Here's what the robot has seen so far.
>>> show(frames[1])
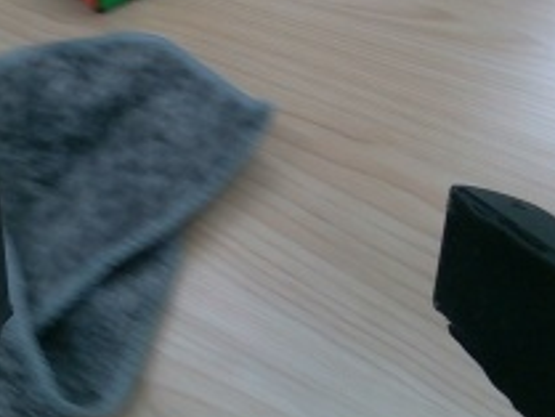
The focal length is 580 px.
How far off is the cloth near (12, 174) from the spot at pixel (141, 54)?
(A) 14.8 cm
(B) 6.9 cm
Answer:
(B)
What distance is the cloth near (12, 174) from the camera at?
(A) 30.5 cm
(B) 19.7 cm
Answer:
(B)
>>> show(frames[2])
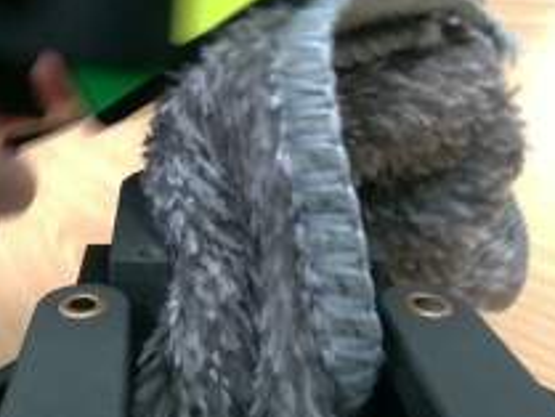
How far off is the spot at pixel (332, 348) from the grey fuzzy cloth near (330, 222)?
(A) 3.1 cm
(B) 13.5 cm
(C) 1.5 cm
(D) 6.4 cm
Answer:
(C)
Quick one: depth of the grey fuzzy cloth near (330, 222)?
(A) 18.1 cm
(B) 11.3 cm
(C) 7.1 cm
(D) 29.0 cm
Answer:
(C)
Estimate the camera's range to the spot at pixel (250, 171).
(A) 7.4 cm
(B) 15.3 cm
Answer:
(A)
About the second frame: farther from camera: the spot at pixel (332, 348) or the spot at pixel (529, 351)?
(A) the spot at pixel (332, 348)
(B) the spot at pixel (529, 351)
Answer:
(B)
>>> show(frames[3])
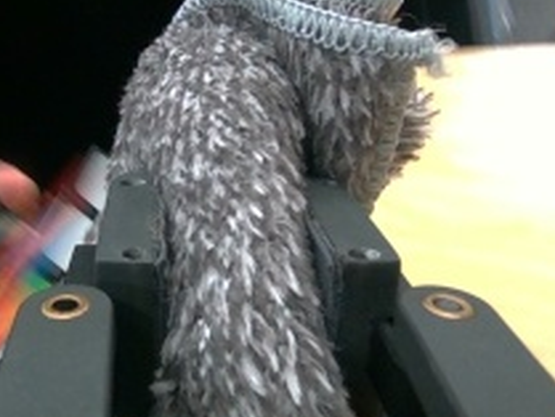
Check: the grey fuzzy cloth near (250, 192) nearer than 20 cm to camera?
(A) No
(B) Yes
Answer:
(B)
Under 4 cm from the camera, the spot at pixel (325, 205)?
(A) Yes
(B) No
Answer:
(B)
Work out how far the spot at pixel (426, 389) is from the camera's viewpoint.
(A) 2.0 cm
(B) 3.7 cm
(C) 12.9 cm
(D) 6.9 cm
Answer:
(D)
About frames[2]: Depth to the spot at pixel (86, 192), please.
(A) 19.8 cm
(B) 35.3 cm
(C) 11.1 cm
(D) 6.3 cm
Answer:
(B)
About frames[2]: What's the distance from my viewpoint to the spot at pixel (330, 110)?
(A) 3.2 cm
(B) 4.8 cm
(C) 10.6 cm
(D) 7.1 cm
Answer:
(D)
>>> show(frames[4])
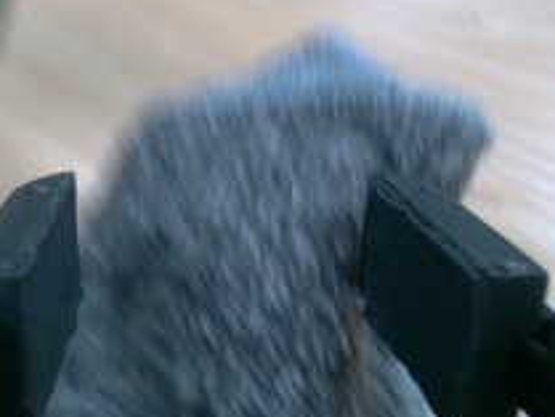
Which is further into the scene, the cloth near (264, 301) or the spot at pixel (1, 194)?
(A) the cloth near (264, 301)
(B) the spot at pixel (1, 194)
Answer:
(B)
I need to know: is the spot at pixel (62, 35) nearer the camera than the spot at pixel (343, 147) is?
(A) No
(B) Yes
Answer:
(A)
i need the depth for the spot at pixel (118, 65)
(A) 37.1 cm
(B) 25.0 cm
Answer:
(B)
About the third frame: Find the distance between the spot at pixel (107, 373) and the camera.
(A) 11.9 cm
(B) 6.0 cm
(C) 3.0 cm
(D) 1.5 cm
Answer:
(B)
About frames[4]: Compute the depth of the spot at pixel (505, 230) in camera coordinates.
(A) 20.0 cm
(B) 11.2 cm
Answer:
(A)
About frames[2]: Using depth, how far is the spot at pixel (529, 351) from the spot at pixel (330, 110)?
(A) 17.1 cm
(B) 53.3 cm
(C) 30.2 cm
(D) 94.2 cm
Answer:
(A)
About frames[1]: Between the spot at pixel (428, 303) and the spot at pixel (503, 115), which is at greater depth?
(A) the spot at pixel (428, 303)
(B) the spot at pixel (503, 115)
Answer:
(B)
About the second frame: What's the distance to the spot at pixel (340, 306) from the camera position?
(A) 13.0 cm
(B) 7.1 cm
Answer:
(B)
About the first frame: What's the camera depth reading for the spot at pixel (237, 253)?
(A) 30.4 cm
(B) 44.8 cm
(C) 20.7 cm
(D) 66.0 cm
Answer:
(C)
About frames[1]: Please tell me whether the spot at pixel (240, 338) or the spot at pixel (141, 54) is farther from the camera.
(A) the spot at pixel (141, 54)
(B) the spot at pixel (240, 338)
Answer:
(A)
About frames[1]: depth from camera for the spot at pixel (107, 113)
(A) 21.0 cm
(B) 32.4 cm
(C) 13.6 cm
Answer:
(A)
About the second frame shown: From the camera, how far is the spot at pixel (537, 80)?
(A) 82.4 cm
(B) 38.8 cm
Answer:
(B)
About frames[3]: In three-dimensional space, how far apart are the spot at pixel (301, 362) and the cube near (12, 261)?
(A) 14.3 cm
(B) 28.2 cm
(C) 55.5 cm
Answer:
(A)
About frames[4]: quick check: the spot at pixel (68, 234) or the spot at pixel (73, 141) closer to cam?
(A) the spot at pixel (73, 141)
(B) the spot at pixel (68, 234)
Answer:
(B)
